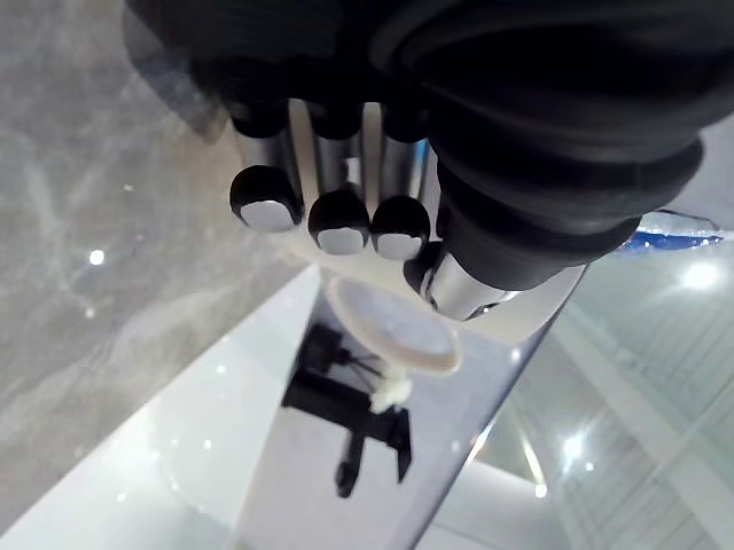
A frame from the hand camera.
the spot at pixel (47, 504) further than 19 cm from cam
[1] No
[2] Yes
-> 2
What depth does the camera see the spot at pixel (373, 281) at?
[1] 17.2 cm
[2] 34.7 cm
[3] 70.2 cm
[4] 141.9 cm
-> 1
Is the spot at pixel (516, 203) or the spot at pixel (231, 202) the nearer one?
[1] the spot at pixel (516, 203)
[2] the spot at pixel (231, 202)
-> 1
